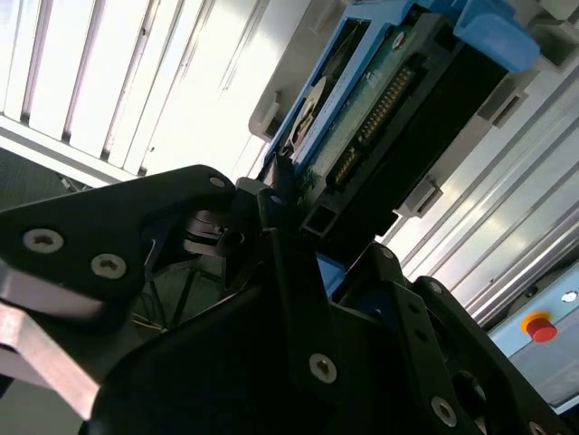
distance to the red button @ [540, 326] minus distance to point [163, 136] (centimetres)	5.8
